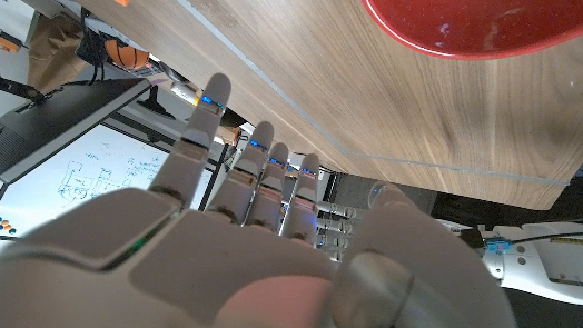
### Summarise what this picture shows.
A robotic hand with grey fingers is held beside a wooden table with a shiny red bowl on it, with a whiteboard and clutter in the background.

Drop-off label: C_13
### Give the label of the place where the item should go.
C_13

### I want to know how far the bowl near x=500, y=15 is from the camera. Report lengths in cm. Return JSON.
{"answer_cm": 18.1}

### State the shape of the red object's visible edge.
Curved, like part of a circle.

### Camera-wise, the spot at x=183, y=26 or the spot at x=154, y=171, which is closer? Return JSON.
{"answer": "spot at x=183, y=26"}

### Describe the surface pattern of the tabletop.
It has a light brown wood-grain pattern with a thin grey line running across it.

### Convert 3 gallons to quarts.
3 gallons is equal to 12 quarts.

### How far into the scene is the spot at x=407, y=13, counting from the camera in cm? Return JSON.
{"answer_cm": 20.3}

